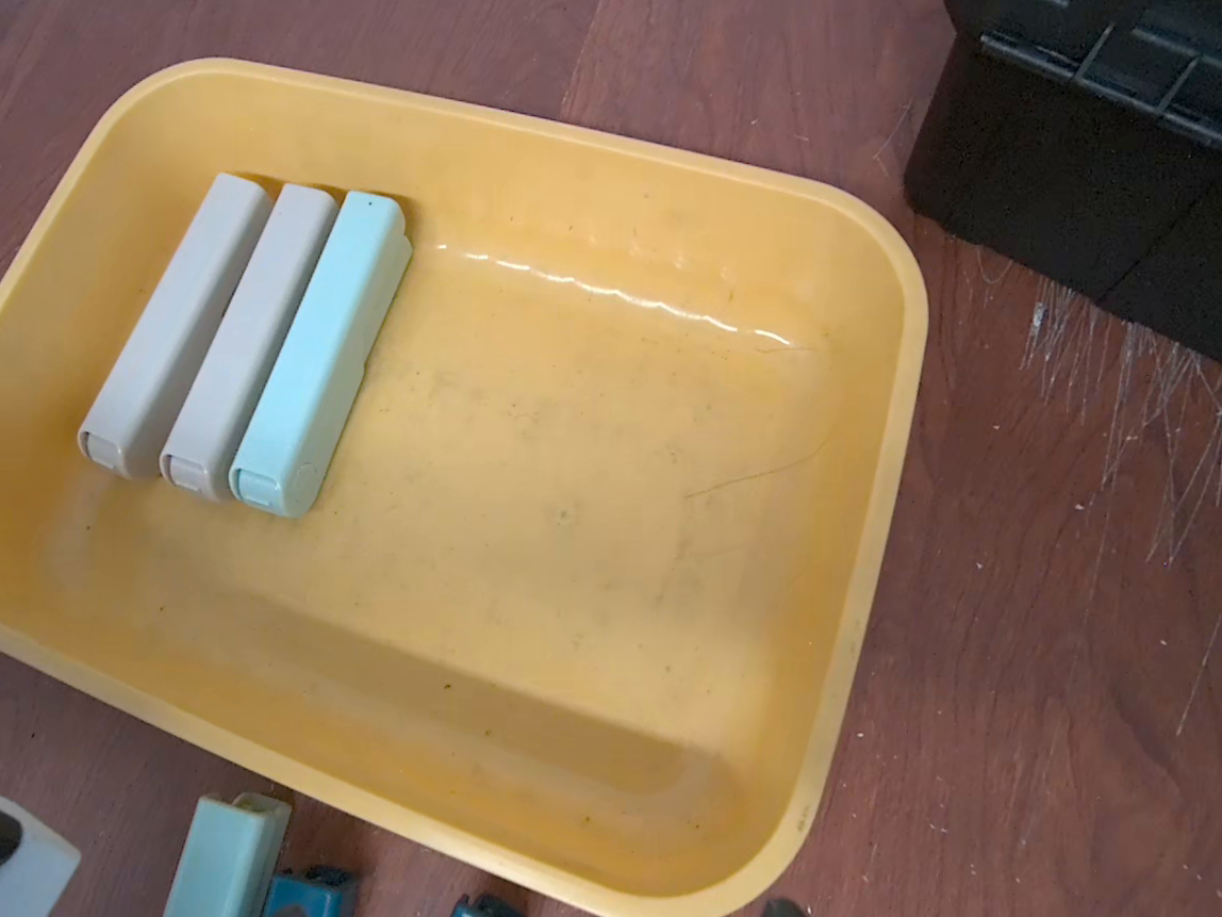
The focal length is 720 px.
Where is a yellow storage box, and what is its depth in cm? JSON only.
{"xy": [549, 530], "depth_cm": 31.1}
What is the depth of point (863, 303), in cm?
27.3
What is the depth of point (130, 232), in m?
0.337
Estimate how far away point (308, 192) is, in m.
0.336
